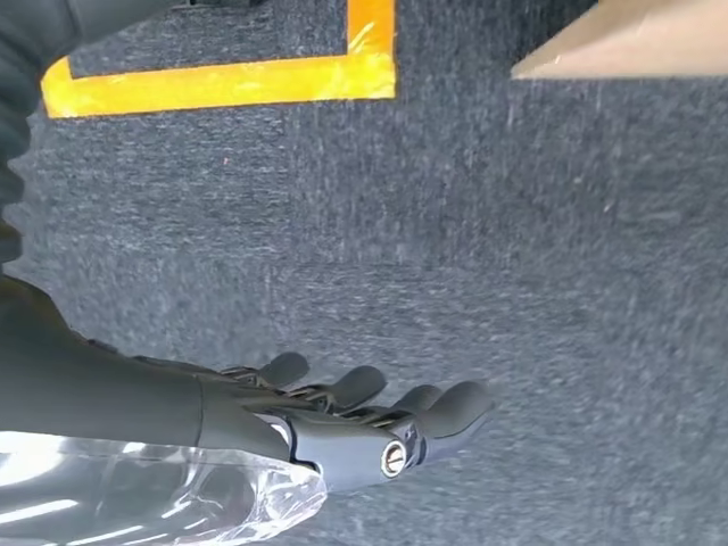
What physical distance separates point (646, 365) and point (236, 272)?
0.742 metres

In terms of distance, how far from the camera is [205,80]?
88.2cm

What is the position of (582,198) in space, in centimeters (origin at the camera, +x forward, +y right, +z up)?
(71.2, 31.5, 10.7)

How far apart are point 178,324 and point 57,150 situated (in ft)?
1.556

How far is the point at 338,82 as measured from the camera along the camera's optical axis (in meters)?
0.793

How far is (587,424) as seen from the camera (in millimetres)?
801

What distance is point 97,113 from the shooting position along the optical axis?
100.1 cm

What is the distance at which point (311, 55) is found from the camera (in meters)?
0.795

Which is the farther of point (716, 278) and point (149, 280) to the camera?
point (149, 280)

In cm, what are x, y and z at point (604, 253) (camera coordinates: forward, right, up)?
(72.0, 35.0, 2.9)

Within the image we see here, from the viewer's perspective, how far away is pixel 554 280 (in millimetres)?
757

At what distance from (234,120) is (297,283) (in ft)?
1.055

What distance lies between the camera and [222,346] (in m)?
1.066

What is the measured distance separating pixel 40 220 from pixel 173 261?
41.1cm

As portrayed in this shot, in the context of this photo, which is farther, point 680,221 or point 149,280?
point 149,280

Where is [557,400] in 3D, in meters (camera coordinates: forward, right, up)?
(0.808, 0.318, -0.210)

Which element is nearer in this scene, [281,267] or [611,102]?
[611,102]

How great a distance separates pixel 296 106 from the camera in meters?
0.832

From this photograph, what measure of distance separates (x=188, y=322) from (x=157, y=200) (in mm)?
274

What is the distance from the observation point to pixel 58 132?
1059 millimetres

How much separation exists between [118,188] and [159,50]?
0.309 meters
